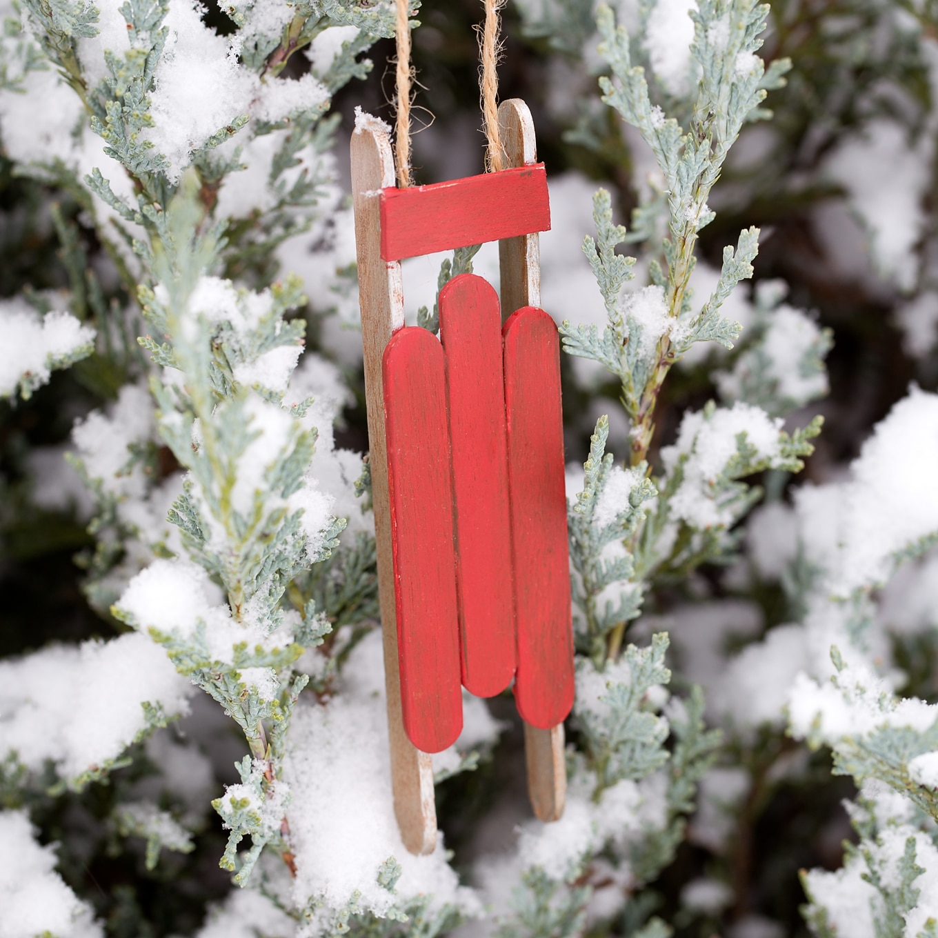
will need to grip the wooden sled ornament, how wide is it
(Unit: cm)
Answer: 2.9 centimetres.
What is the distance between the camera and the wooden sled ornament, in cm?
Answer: 20.7 centimetres.
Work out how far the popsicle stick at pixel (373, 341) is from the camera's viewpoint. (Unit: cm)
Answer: 20.6 centimetres.
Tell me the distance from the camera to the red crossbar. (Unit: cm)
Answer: 20.3 centimetres.
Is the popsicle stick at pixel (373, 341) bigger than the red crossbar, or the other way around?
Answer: The popsicle stick.
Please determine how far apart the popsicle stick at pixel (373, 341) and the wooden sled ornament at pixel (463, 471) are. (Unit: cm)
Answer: 2.4 centimetres.
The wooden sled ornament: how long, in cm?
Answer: 11.7 centimetres.
